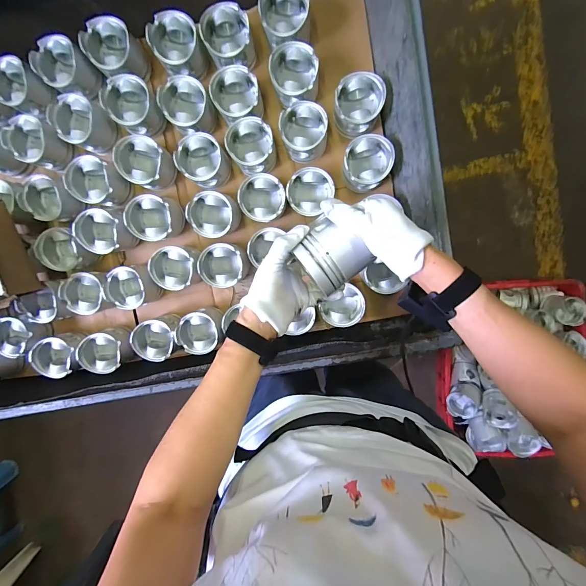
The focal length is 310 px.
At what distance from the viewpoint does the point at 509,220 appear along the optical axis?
1.152 m

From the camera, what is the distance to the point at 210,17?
23.75 inches

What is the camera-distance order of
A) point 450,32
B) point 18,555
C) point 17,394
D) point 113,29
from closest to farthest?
point 113,29 < point 17,394 < point 450,32 < point 18,555

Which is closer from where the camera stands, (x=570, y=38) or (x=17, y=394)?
(x=17, y=394)

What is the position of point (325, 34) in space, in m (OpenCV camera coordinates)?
(0.069, -0.544, 0.663)

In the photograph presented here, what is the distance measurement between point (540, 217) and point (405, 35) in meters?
0.964

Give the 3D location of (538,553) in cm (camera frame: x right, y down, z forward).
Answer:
(13.6, 14.4, 17.4)

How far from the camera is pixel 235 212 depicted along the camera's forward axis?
0.694 m

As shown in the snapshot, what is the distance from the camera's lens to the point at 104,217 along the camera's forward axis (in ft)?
2.148

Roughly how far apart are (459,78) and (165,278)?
1.186m

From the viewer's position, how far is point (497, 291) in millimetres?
1044

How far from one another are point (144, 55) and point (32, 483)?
1716mm

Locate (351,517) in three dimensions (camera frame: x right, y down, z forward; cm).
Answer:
(4.1, 15.4, 21.7)

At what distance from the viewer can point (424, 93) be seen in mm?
500

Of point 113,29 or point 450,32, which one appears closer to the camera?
point 113,29

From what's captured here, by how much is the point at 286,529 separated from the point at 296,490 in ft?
0.208

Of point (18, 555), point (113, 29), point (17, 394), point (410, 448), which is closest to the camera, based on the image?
point (410, 448)

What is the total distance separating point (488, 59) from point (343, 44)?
760 millimetres

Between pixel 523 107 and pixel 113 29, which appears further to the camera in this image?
pixel 523 107

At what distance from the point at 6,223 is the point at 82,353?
296 millimetres

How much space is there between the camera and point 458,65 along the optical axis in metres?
1.093

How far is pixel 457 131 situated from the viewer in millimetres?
1125

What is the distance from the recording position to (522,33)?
1.076m
